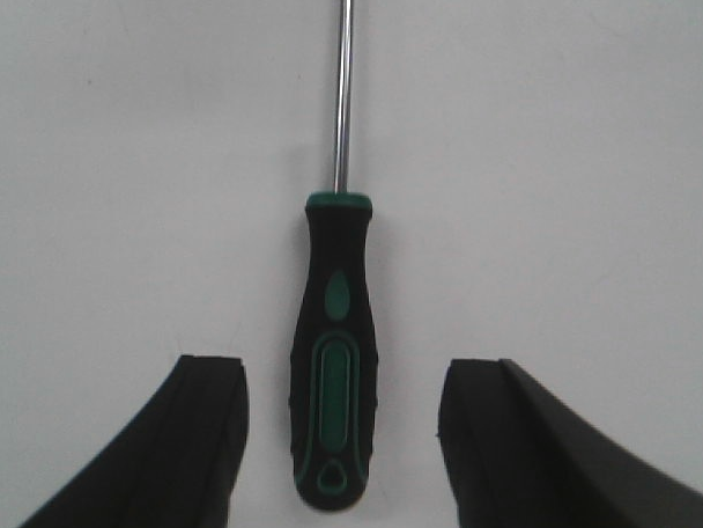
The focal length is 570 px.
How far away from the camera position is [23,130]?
0.717 ft

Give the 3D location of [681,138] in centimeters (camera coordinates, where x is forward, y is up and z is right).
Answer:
(22.9, 5.0, 13.2)

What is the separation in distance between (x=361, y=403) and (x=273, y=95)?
0.12m

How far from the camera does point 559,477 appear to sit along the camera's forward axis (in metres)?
0.08

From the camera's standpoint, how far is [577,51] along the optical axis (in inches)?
8.92

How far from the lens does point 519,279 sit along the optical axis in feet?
0.75

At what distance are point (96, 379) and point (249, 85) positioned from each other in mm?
127

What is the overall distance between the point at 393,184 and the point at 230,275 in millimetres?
73

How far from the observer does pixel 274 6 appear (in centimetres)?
22.1

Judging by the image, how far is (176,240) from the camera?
0.22 metres

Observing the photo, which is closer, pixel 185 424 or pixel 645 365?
pixel 185 424

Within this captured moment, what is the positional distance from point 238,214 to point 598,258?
0.14 metres

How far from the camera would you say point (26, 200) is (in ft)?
0.72

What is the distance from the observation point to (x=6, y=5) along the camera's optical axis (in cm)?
21.8

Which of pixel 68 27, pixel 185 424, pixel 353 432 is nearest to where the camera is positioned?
pixel 185 424

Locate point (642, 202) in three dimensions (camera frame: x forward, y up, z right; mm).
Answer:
(229, 25, 116)

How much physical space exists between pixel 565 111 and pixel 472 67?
0.04 metres

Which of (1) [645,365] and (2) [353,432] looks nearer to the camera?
(2) [353,432]

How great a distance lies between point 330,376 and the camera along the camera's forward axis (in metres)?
0.19

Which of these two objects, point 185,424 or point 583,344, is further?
point 583,344

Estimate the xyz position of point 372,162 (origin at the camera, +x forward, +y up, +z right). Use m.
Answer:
(0.224, 0.040, 0.008)

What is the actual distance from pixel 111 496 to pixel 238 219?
0.15m

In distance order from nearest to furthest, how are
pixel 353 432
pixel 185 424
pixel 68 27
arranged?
pixel 185 424 → pixel 353 432 → pixel 68 27
